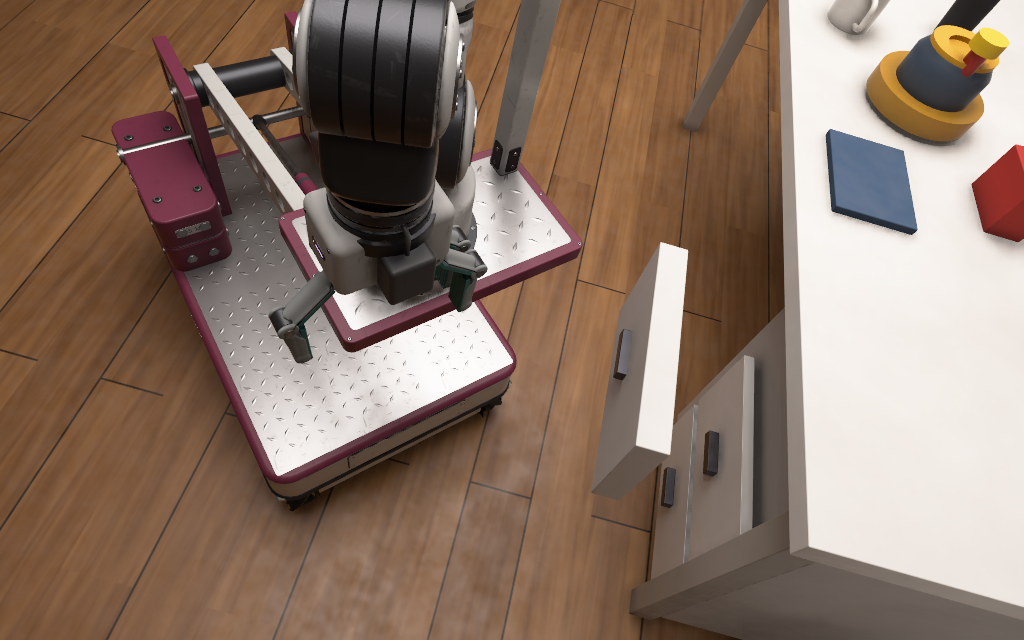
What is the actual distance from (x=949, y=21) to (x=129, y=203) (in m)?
1.911

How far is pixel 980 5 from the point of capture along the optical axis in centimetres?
121.6

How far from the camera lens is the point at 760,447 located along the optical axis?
42.23 inches

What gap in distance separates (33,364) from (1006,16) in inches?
88.87

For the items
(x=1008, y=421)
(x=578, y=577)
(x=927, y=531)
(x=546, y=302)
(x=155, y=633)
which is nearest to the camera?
(x=927, y=531)

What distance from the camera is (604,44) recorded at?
2.364 metres

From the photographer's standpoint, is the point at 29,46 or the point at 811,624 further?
the point at 29,46

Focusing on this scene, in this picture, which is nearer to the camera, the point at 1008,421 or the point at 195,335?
the point at 1008,421

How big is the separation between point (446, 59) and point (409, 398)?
1006mm

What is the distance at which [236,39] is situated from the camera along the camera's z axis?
6.670 ft

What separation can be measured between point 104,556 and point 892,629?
1.393 m

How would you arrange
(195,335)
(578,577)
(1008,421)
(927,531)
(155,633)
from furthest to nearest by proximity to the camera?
(195,335), (578,577), (155,633), (1008,421), (927,531)

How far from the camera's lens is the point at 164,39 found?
1181 mm

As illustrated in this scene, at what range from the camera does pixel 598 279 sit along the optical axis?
70.11 inches

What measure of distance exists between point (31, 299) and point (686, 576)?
5.007ft

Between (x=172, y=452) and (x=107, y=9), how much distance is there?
1.520 metres

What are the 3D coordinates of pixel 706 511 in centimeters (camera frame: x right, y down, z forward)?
(34.4, 33.8, 112.8)

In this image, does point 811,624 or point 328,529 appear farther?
point 328,529

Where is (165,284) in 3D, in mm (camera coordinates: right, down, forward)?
(-836, -86, 1541)

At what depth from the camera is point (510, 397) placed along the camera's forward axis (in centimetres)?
154.4

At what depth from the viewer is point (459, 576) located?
1312mm

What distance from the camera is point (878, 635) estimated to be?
1.048 metres

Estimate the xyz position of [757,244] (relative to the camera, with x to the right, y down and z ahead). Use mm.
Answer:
(753, -232, 1961)
